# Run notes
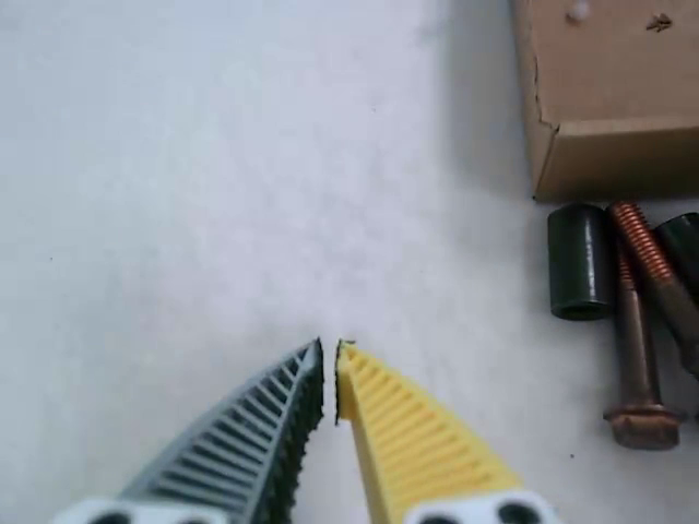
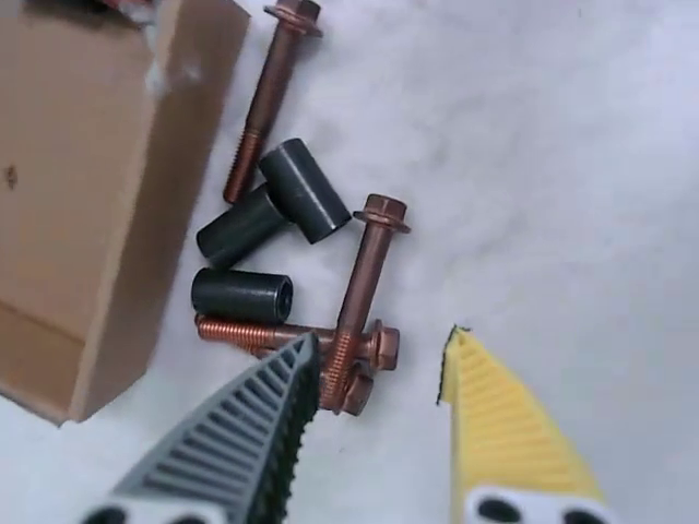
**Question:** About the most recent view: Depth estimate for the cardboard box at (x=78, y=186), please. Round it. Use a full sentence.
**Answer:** The cardboard box at (x=78, y=186) is at a depth of 24 cm.

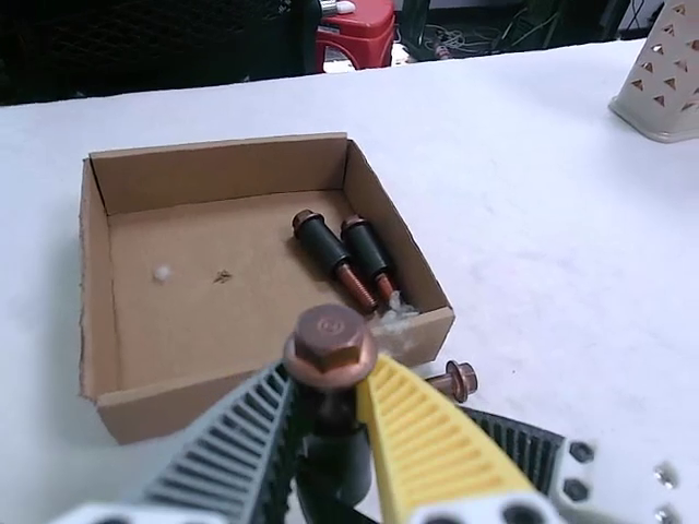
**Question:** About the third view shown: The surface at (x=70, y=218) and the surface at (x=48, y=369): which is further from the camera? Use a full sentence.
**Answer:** Comparing how far the surface at (x=70, y=218) and the surface at (x=48, y=369) are from the camera, the farther is the surface at (x=70, y=218).

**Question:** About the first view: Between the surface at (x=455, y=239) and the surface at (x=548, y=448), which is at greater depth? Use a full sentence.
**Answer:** Between the surface at (x=455, y=239) and the surface at (x=548, y=448), the greater distance from the camera belongs to the surface at (x=455, y=239).

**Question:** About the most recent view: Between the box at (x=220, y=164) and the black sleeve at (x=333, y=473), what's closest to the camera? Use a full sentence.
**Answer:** Of the box at (x=220, y=164) and the black sleeve at (x=333, y=473), the lower depth value goes to the black sleeve.

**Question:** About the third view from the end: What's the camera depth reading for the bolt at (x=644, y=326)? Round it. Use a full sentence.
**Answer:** The photo places the bolt at (x=644, y=326) at a depth of 16 cm.

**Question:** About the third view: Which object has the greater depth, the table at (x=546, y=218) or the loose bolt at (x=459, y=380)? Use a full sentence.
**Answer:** Ranking the table at (x=546, y=218) and the loose bolt at (x=459, y=380) by depth, the farther comes out as the table.

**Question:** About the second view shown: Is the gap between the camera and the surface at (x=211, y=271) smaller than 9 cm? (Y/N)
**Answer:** N

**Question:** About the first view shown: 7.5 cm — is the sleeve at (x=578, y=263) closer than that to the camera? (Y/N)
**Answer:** N

